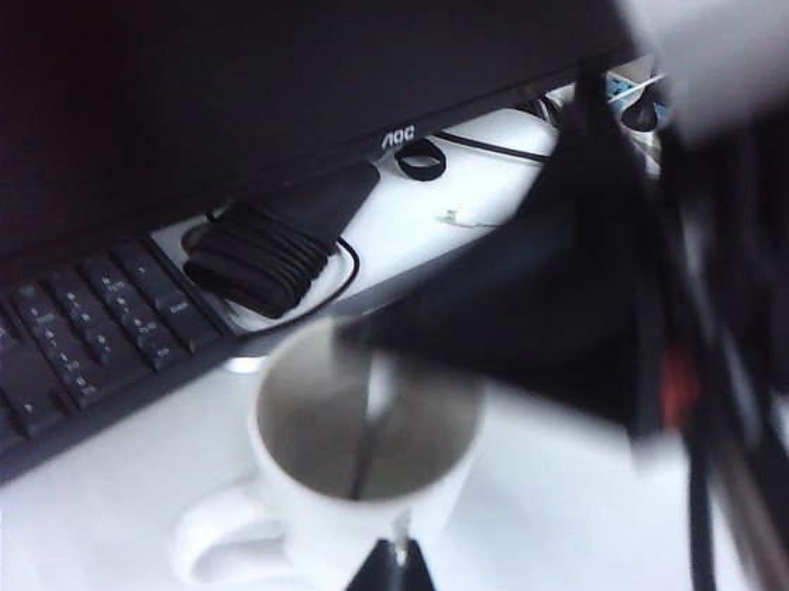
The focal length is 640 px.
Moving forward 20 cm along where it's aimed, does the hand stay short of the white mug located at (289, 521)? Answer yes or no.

No.

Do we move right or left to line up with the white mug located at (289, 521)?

Left.

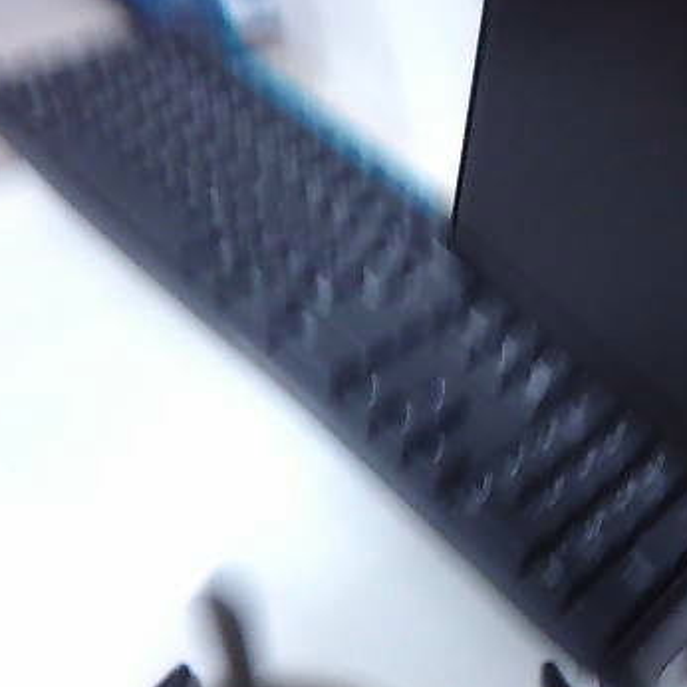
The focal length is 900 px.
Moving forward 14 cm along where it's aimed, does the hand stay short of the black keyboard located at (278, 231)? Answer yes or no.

Yes.

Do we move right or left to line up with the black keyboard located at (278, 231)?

Left.

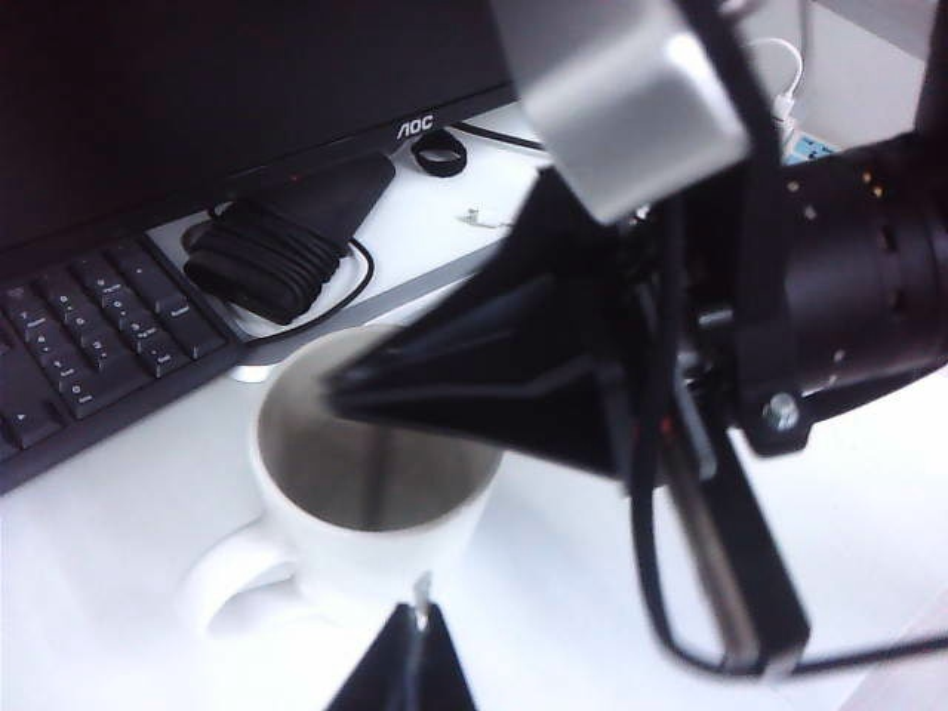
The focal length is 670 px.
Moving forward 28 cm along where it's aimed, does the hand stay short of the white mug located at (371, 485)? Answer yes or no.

No.

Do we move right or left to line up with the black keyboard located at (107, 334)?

Left.

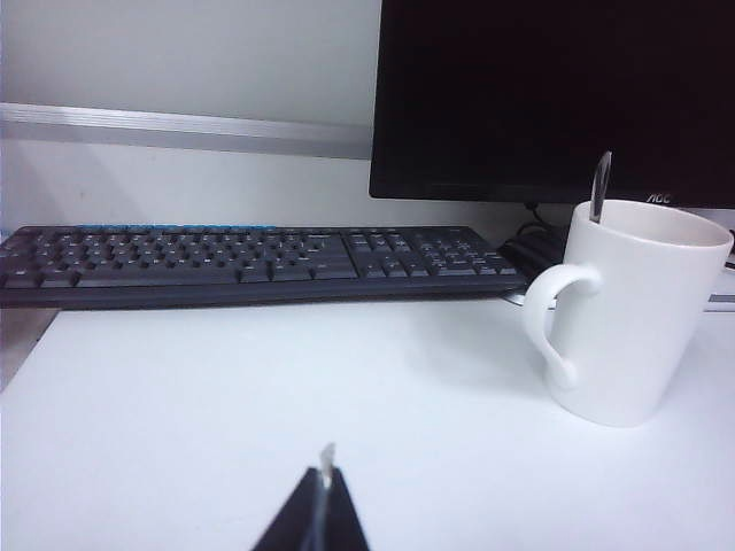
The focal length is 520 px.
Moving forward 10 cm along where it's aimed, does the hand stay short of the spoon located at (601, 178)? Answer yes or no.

Yes.

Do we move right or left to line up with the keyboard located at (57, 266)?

Left.

